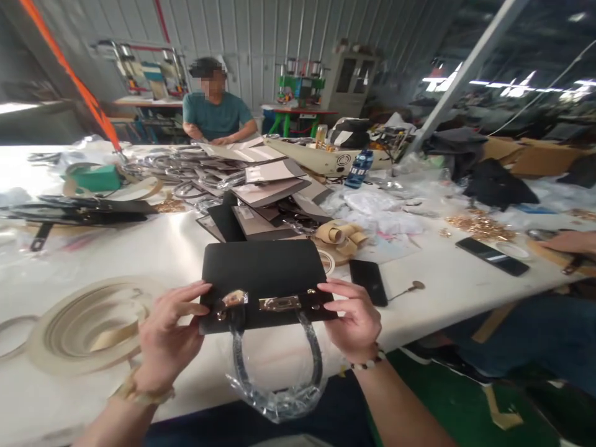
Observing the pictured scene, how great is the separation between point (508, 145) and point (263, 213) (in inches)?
46.72

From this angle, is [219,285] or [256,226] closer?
[219,285]

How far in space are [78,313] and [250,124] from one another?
5.914 ft

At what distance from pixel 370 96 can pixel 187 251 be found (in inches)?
221.68

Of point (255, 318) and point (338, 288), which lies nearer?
point (255, 318)

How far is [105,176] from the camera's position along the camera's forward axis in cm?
67.8

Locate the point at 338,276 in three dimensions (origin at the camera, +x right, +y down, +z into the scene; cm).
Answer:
(9.8, 17.6, 50.5)

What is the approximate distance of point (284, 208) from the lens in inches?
23.05

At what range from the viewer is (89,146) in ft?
2.551

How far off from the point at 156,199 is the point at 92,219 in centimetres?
26.3

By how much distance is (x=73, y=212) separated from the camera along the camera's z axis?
483 mm

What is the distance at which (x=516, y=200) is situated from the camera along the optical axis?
974 mm

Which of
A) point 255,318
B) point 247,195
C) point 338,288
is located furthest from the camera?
point 247,195

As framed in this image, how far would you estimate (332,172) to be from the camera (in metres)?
1.007

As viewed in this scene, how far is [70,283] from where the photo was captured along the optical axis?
0.379 metres

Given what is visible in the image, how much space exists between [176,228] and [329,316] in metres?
0.529

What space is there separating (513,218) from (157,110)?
4196 millimetres

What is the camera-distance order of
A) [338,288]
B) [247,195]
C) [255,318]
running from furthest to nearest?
[247,195], [338,288], [255,318]

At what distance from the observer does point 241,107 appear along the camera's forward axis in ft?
4.666

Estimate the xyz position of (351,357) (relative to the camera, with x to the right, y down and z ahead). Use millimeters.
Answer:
(69, 235, 267)

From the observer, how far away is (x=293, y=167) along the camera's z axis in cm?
58.7

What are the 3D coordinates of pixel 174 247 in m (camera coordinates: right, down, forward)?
(-0.335, 0.087, 0.501)
